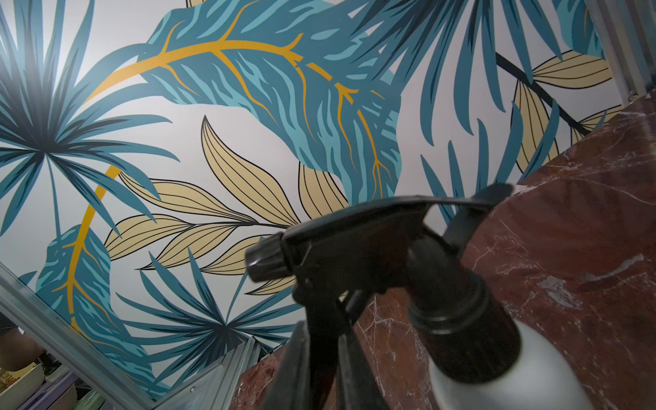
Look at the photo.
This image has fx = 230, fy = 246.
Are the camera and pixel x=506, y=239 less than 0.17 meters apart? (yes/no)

No.

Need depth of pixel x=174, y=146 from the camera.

36.2 centimeters.

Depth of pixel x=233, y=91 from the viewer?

34.0 centimeters.

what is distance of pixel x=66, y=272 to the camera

42.7 centimeters.

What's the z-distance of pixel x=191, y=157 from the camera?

36.6 centimeters.

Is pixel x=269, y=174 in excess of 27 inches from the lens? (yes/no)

No.

